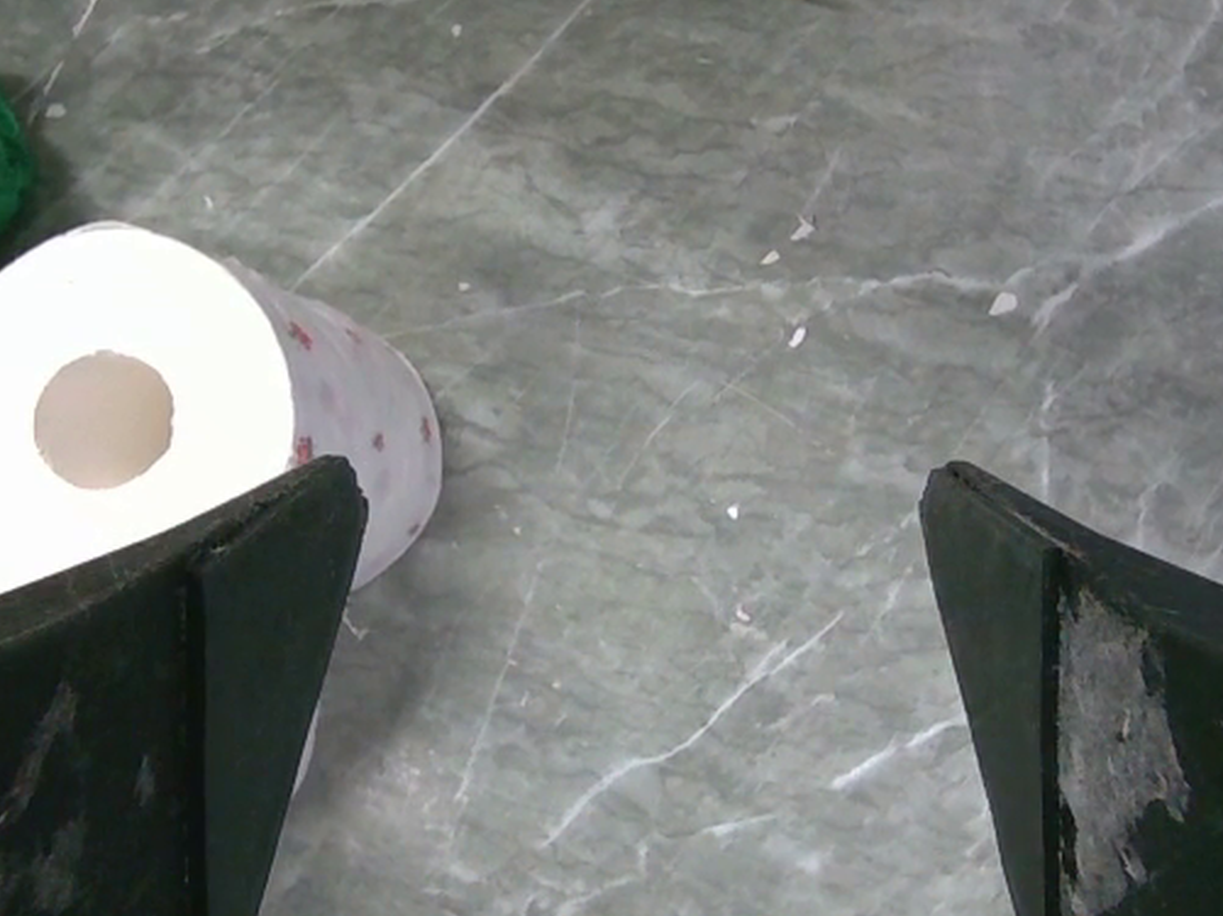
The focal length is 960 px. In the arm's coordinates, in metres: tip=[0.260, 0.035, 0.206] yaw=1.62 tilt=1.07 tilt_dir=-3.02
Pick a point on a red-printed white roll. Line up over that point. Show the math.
Red-printed white roll: pixel (125, 379)
Where the gripper would land: (737, 505)
Offset right in the picture: about -0.157 m
Offset up in the picture: about 0.030 m
Picture right, in the arm's axes = (cos(yaw), sin(yaw)) = (cos(1.62), sin(1.62)) = (-0.049, 0.999)
Picture up, in the arm's axes = (-sin(yaw), cos(yaw)) = (-0.999, -0.049)
Move = offset right * picture right + offset up * picture up = -0.157 * (-0.049, 0.999) + 0.030 * (-0.999, -0.049) = (-0.022, -0.158) m
New position = tip + move = (0.260, 0.035) + (-0.022, -0.158) = (0.238, -0.123) m
Length of the move = sqrt((-0.022)^2 + (-0.158)^2) = 0.160 m
Lined up before moving (within 0.02 m)? 0.160 >= 0.02, so no
